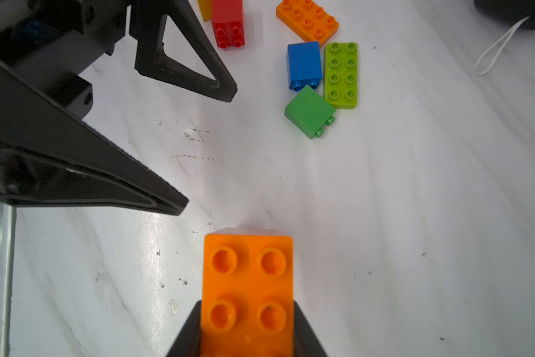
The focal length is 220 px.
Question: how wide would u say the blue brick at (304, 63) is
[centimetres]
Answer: 3.3 cm

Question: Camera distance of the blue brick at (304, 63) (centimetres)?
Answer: 22.3 cm

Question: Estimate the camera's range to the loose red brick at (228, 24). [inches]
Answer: 8.7 in

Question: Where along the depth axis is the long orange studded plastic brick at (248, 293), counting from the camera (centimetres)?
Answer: 7.0 cm

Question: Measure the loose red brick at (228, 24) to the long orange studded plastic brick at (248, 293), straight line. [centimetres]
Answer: 23.9 cm

